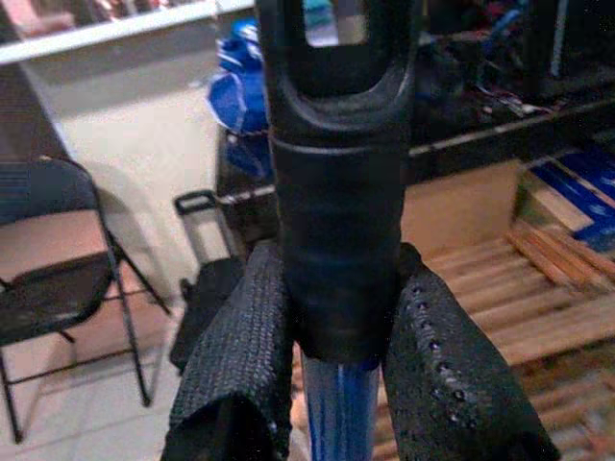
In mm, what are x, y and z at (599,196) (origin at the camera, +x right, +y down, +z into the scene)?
(618, -62, 804)

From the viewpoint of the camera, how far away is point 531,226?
862 mm

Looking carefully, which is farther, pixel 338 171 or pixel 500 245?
pixel 500 245

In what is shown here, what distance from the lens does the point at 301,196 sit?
0.066 meters

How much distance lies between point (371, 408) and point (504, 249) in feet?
2.448

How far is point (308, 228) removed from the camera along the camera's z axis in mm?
67

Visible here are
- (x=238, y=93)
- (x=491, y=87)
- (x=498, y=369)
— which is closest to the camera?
(x=498, y=369)

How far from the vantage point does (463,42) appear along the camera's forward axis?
839 mm

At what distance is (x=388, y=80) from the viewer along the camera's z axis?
0.061 meters

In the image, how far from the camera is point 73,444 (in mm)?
1100

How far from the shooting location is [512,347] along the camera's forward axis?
557 millimetres

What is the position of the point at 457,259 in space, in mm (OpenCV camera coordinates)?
(296, 66, 747)

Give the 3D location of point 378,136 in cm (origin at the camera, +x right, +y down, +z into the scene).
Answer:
(1.1, -1.4, 6.1)

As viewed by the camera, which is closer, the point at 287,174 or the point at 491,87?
the point at 287,174

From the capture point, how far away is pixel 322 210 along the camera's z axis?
65 millimetres

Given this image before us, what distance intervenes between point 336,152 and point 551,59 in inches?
30.53

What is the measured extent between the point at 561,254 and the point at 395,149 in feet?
2.462

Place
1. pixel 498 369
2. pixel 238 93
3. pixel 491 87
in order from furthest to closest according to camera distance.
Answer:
pixel 238 93
pixel 491 87
pixel 498 369

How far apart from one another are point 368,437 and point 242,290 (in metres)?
0.059

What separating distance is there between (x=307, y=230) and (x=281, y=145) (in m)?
0.015

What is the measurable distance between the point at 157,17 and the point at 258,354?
43.98 inches

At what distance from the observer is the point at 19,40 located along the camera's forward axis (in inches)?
41.35

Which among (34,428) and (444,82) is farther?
(34,428)
